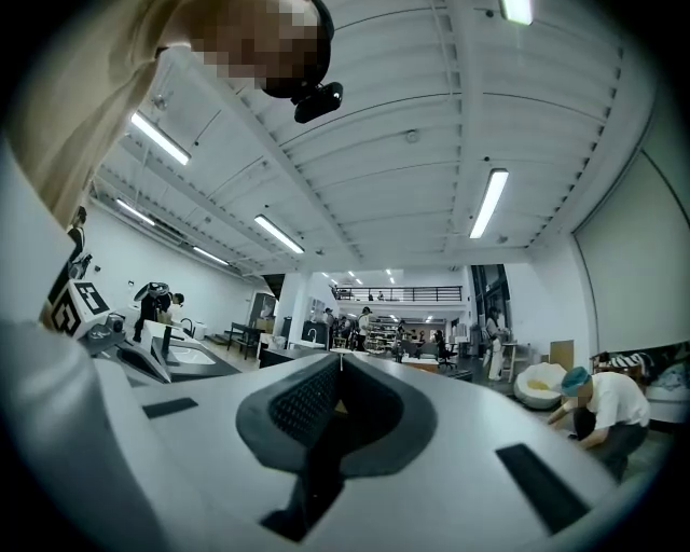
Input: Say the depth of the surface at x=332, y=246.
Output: 3.5 m
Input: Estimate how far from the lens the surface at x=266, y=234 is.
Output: 3.4 m
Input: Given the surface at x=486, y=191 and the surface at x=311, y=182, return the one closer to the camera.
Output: The surface at x=486, y=191
